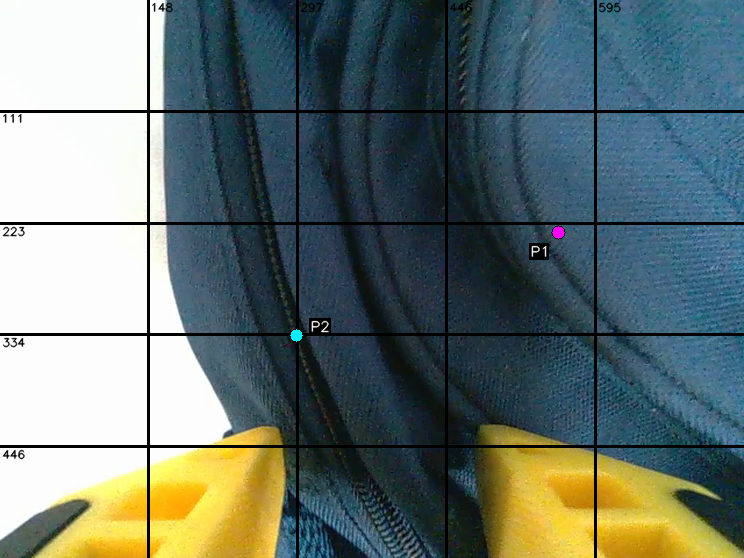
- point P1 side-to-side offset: right: 3 centimetres
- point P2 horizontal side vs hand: left
